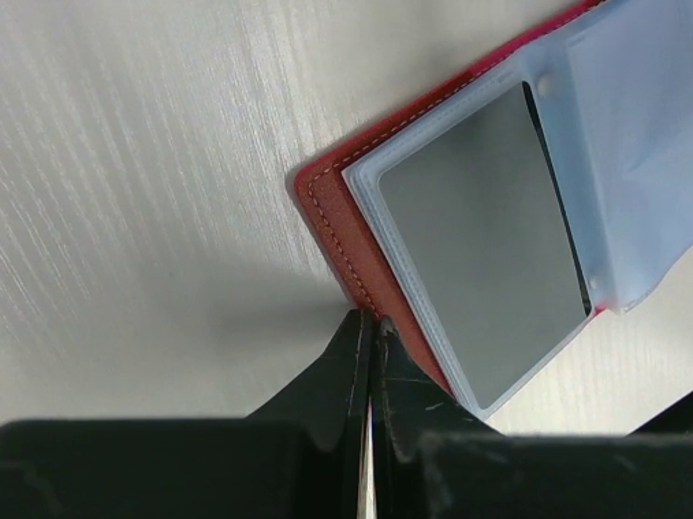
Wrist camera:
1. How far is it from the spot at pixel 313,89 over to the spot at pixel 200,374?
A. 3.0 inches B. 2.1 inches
A.
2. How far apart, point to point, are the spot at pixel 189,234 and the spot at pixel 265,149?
1.0 inches
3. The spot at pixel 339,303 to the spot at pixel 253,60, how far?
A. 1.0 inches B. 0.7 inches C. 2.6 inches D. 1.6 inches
C.
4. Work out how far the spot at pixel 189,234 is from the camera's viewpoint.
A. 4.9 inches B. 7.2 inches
A.
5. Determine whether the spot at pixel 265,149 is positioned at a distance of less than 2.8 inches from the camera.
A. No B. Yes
A.
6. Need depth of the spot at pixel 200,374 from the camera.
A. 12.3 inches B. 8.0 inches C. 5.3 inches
C.
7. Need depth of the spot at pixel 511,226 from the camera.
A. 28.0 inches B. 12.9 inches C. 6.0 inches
C.
